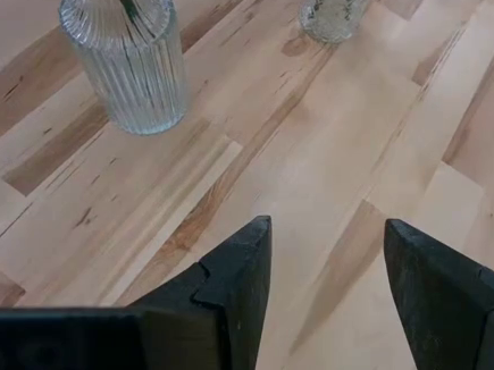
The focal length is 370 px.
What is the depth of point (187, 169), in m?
0.256
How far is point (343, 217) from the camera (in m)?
0.264
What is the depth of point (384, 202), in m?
0.275
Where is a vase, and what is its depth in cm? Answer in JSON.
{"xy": [117, 6], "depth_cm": 17.8}
